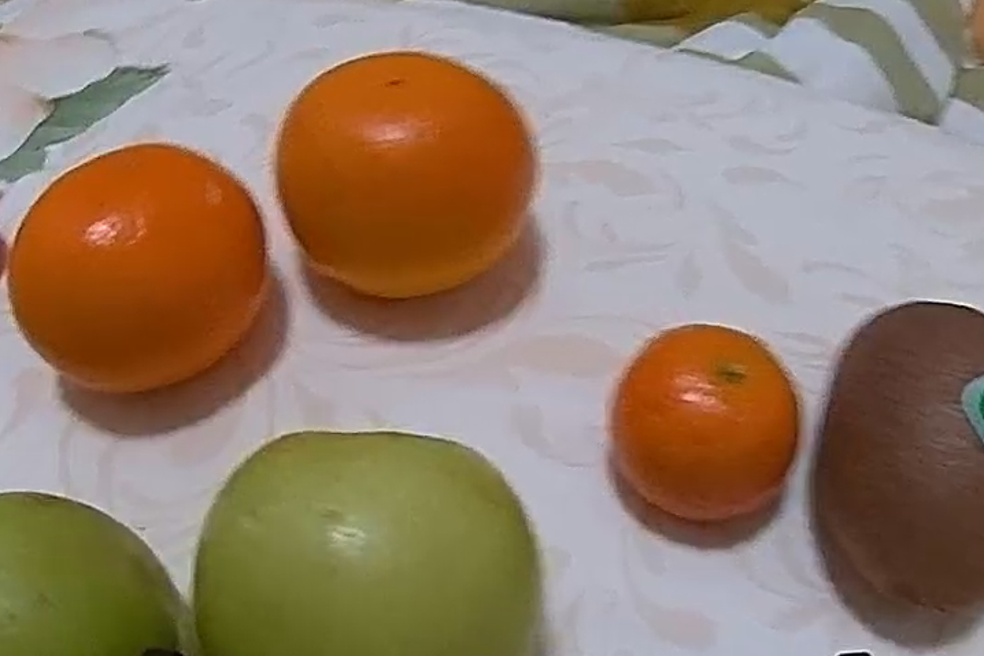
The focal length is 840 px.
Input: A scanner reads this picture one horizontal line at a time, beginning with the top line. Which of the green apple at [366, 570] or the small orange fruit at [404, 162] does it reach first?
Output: the small orange fruit
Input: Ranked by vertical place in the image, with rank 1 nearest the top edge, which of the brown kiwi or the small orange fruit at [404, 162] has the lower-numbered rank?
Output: the small orange fruit
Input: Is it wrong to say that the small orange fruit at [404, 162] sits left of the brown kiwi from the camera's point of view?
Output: no
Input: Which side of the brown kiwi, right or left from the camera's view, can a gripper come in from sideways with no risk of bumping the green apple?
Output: right
